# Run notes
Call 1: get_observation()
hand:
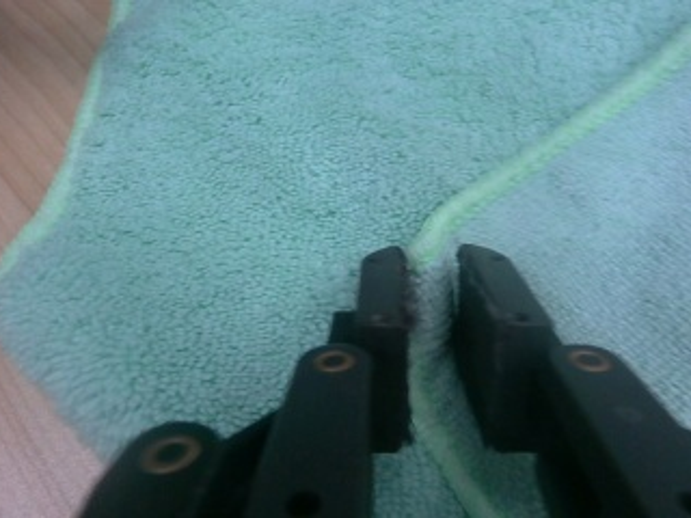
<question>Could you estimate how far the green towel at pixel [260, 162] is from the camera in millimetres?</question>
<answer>~120 mm</answer>
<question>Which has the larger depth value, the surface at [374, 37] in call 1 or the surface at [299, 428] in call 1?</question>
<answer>the surface at [374, 37] in call 1</answer>
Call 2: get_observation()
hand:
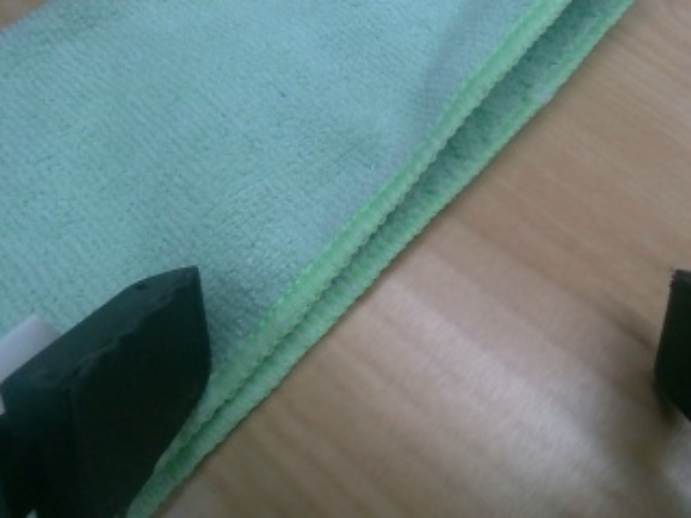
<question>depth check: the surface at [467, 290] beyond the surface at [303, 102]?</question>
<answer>no</answer>
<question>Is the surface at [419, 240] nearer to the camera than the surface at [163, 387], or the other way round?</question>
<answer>the surface at [163, 387]</answer>
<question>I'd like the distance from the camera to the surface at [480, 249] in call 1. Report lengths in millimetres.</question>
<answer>~94 mm</answer>
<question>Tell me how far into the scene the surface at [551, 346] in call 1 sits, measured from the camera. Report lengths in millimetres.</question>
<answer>~69 mm</answer>
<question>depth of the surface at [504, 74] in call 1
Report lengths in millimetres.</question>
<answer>~127 mm</answer>
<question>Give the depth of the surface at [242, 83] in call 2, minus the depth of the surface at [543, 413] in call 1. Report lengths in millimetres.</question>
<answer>58 mm</answer>
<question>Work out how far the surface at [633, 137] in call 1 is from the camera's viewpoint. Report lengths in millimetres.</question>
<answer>~110 mm</answer>
